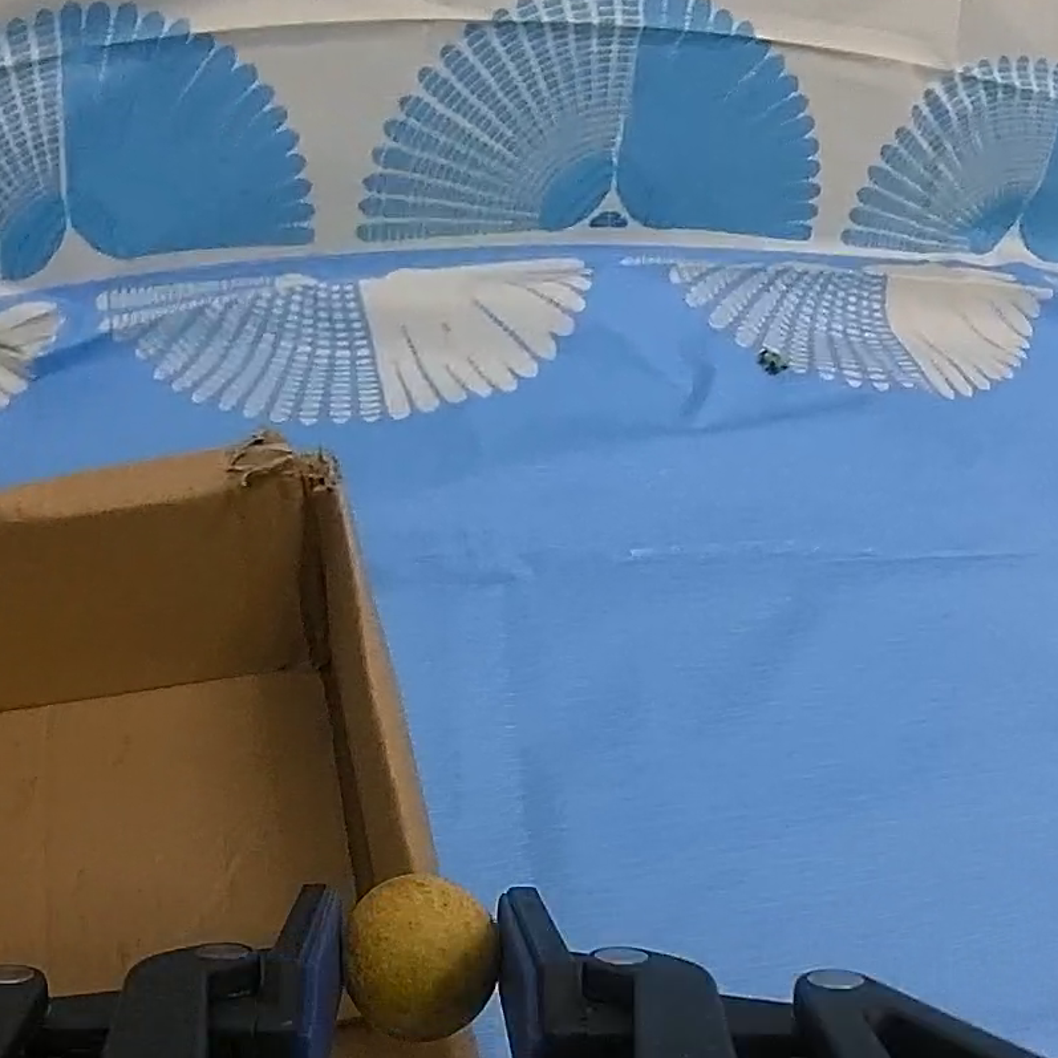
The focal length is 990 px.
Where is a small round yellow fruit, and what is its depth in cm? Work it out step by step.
Position in the image: (425, 948)
Opposite edges: (422, 875), (422, 1040)
Span in pixels = 1040 - 875 = 165 px
True span ~ 2.3 cm
Distance = focal length * true span / span in pixels = 990 * 2.3 / 165 = 13.8 cm
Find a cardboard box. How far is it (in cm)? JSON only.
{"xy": [71, 726], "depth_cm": 33.7}
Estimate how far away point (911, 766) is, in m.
0.354
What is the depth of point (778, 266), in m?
0.517
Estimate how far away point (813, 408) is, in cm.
46.0
